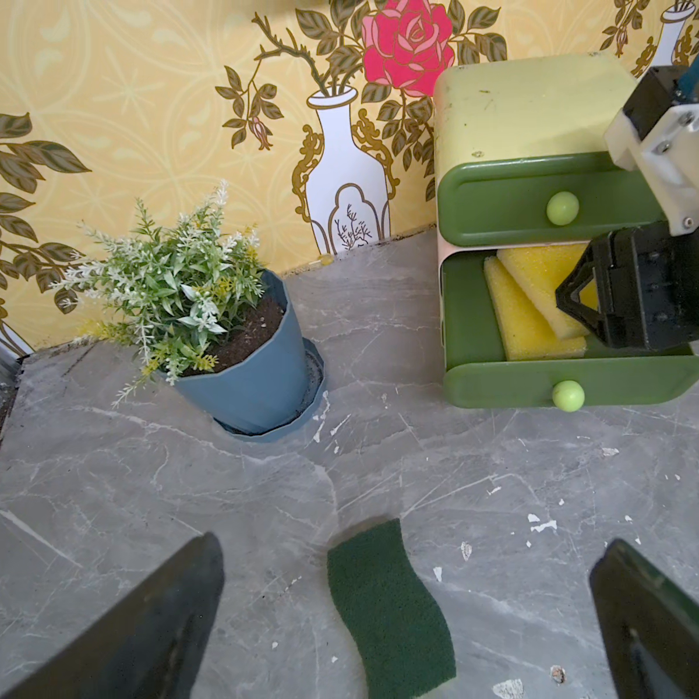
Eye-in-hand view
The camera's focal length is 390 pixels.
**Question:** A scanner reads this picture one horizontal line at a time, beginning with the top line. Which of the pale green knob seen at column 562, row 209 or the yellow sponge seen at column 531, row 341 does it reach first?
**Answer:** the pale green knob

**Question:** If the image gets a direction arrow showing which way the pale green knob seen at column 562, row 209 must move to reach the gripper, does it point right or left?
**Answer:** left

